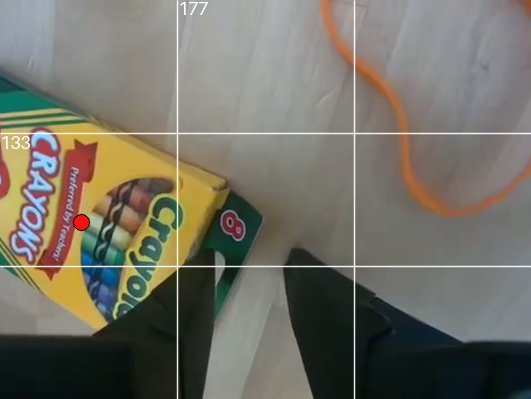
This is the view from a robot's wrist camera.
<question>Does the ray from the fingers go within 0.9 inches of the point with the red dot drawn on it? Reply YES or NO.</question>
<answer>NO</answer>
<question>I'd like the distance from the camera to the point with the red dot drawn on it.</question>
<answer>Around 4.2 inches</answer>
